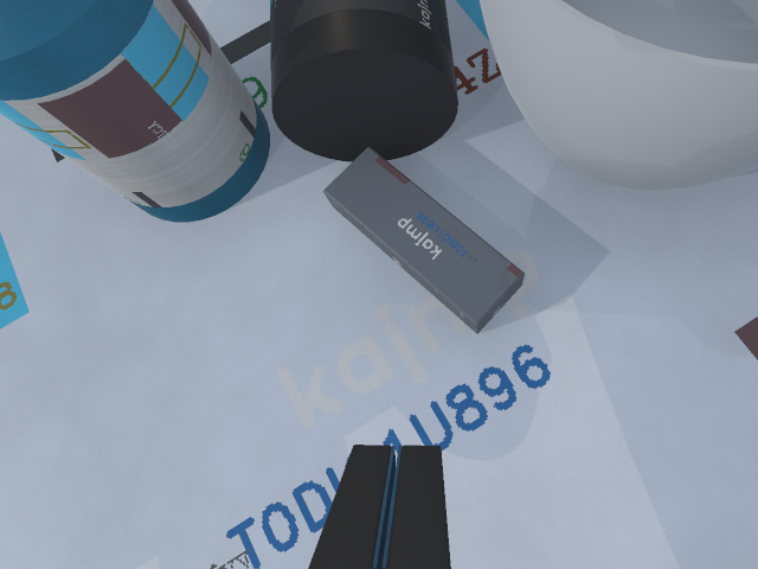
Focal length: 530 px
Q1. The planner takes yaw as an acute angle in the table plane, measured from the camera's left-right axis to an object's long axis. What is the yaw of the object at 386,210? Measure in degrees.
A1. 45

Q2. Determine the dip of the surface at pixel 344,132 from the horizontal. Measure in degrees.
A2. 90

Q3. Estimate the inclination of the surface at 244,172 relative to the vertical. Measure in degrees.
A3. 0

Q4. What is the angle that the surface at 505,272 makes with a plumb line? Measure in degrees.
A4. 90

